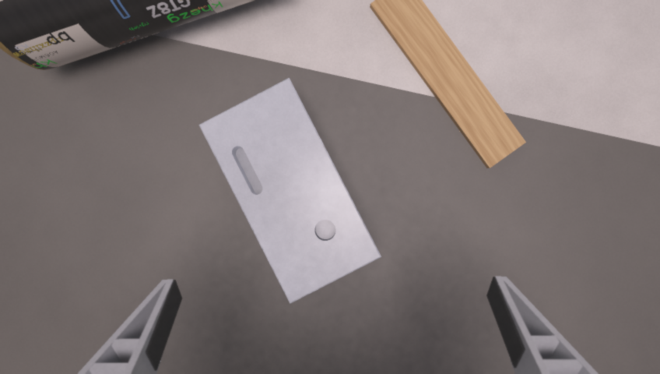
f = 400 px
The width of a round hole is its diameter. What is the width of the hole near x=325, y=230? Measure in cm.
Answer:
Roughly 0.9cm.
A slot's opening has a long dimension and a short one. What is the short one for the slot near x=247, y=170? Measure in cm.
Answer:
Roughly 0.5cm.
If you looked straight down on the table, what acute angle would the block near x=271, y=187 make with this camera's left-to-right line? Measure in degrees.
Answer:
Roughly 63 deg.
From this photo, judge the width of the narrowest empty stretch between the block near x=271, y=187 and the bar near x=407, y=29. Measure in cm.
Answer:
Roughly 5.6cm.
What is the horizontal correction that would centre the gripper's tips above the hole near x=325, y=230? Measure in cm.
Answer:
Roughly 1.1cm.
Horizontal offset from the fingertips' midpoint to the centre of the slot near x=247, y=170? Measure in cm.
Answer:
Roughly 5.2cm.
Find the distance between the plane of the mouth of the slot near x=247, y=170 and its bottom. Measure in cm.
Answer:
Roughly 0.7cm.
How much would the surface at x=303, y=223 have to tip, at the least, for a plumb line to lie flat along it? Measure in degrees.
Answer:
Roughly 90 deg.
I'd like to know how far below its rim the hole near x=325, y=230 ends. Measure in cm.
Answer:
Roughly 0.6cm.
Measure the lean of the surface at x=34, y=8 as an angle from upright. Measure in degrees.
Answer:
Roughly 52 deg.
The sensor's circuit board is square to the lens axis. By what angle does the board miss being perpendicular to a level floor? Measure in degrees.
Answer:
Roughly 89 deg.
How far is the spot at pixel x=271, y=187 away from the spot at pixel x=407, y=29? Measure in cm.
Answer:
Roughly 10.5cm.
